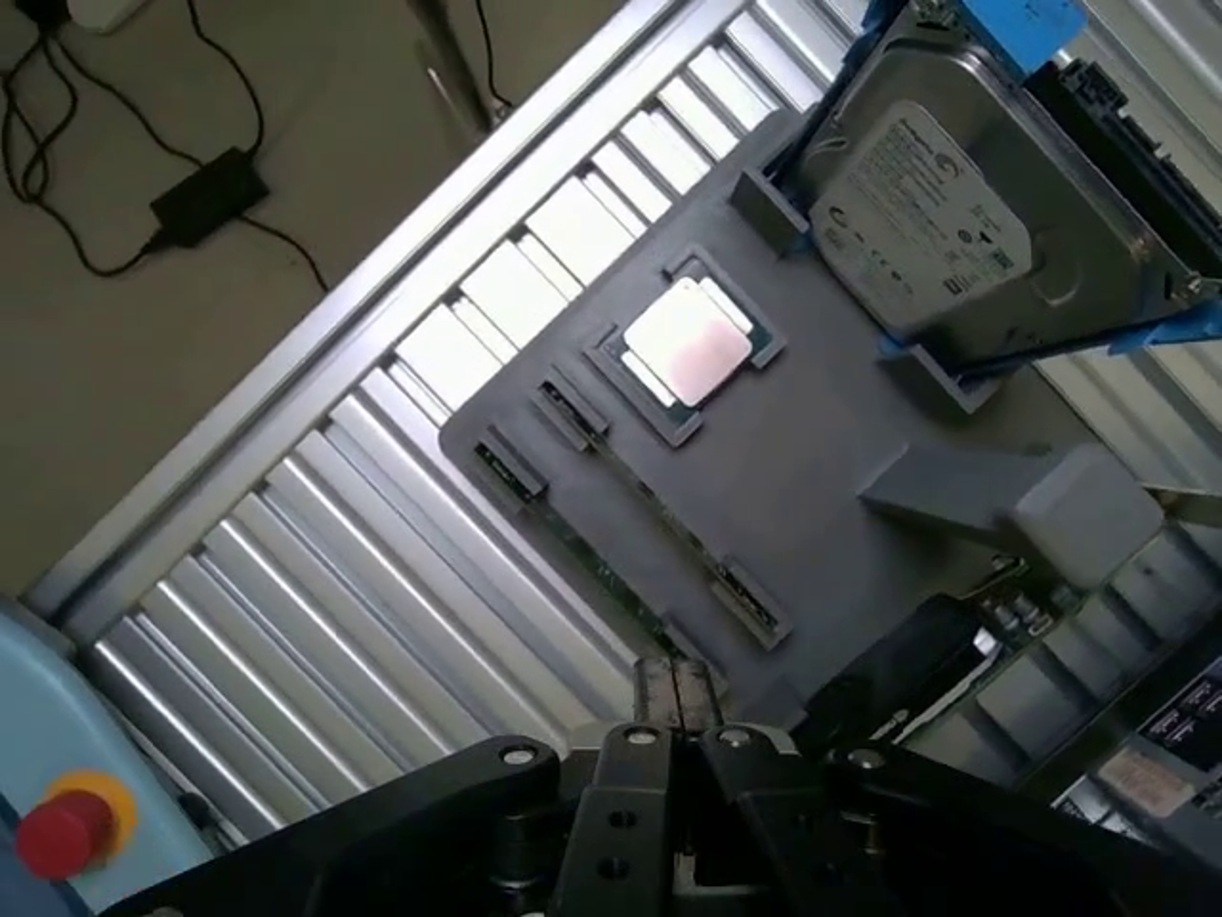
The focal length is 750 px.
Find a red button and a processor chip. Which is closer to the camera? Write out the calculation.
Red button: at (65, 831), depth ≈ 27.5 cm
Processor chip: at (684, 339), depth ≈ 30.5 cm
Comparison: 27.5 < 30.5
Closer: red button
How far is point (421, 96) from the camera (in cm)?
115.7
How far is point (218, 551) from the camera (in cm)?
33.3
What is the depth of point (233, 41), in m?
1.16
